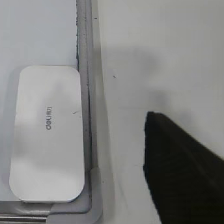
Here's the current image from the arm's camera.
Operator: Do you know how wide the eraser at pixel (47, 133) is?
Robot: 59 millimetres
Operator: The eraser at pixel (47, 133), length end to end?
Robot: 128 millimetres
